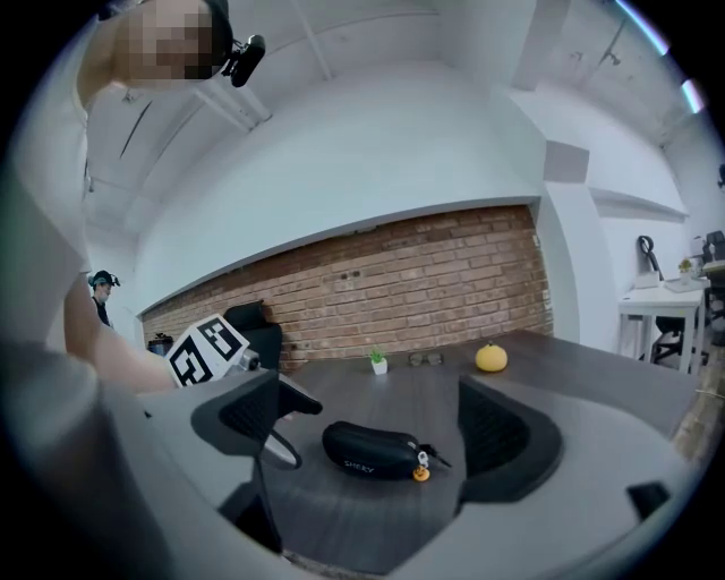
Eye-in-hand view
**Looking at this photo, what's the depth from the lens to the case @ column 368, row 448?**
20.6 centimetres

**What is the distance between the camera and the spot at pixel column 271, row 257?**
102.1 centimetres

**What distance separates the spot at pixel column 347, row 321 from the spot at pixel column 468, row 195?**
87.4 centimetres

